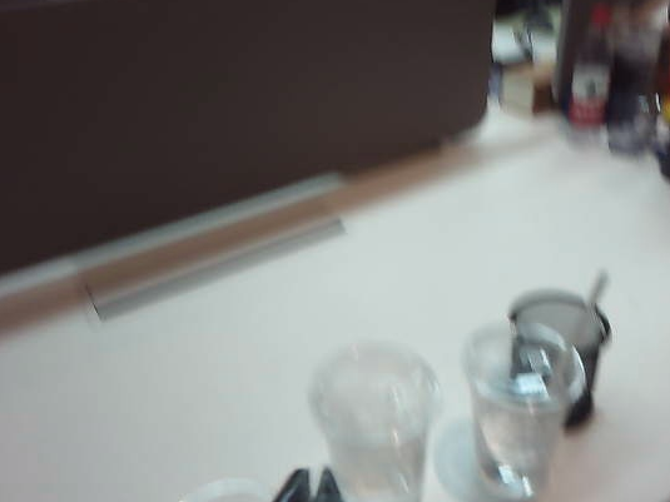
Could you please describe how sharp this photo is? Blurry, with soft edges
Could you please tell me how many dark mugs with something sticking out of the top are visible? There is one dark mug with something sticking out of it.
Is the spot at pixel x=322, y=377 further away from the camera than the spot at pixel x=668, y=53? no
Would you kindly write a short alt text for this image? Clear cups and a dark mug stand on a white table beside a dark panel, with bottles in the background.
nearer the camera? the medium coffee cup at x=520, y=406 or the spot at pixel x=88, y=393 It looks like the medium coffee cup at x=520, y=406 is nearer.
